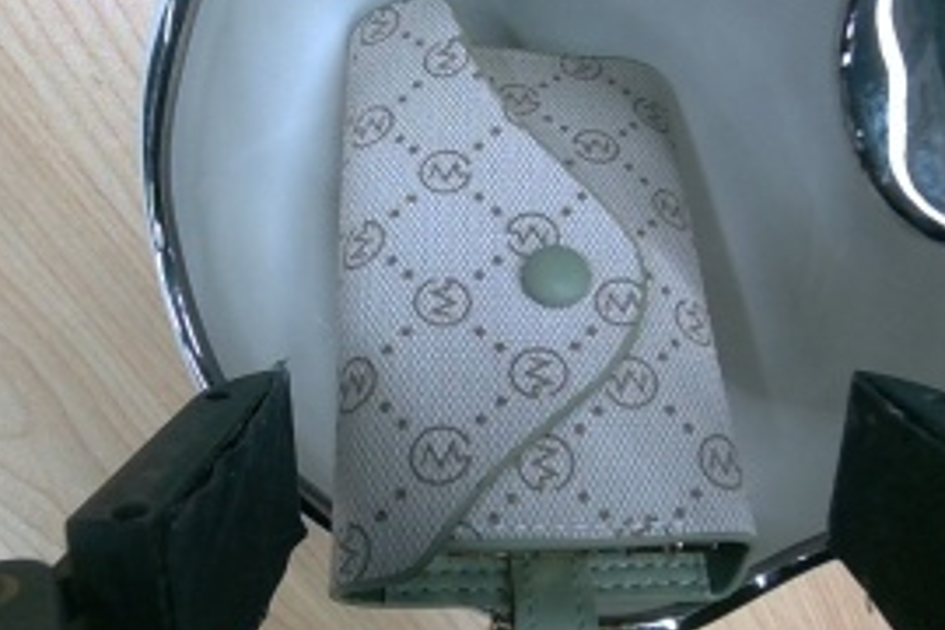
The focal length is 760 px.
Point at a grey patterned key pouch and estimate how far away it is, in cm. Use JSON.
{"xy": [544, 502], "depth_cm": 10.7}
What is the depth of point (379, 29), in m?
0.138
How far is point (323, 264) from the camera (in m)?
0.137
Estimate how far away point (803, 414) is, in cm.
13.5
